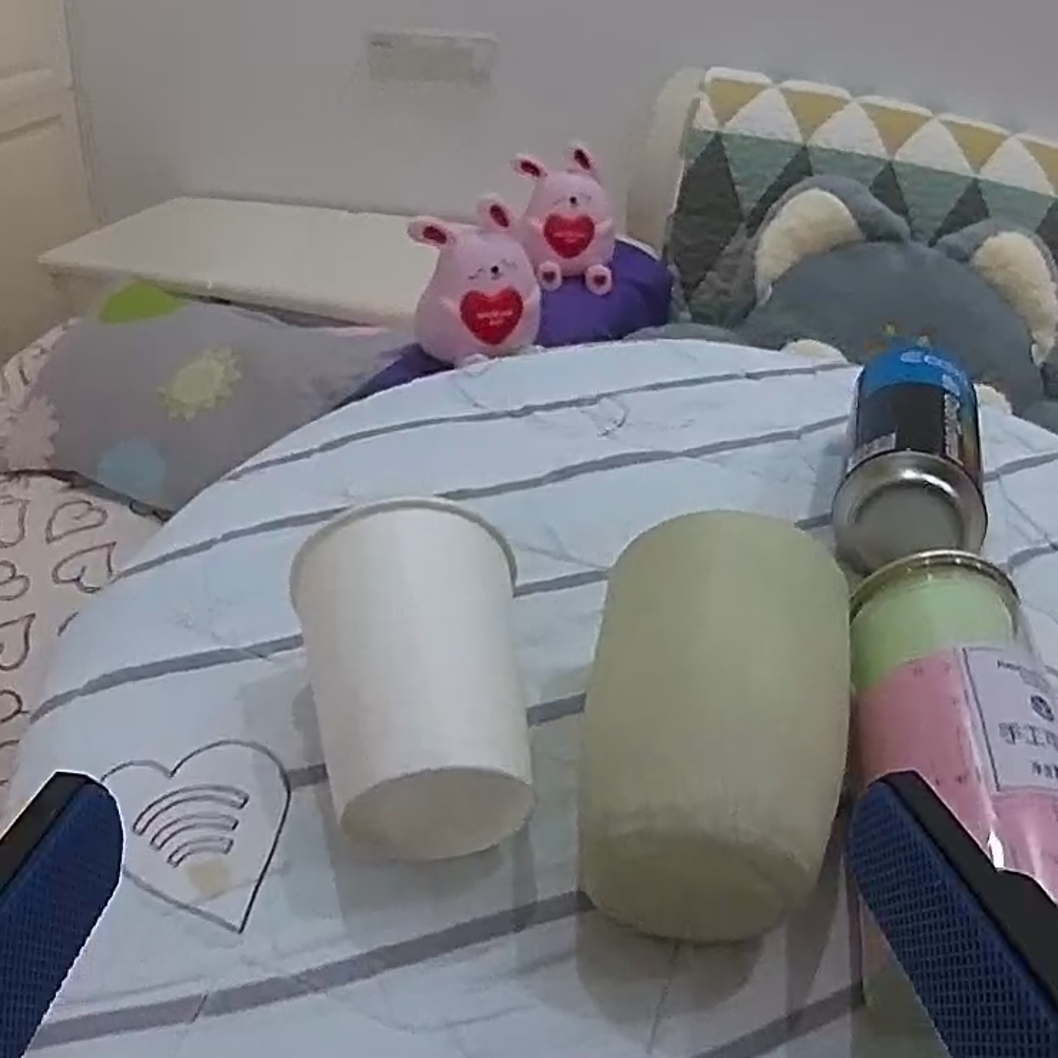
Please, the length of the white cup? Report lengths in m. Return JSON.
Answer: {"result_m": 0.104}
Please work out how wide the white cup is. Report lengths in m. Return JSON.
Answer: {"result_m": 0.059}
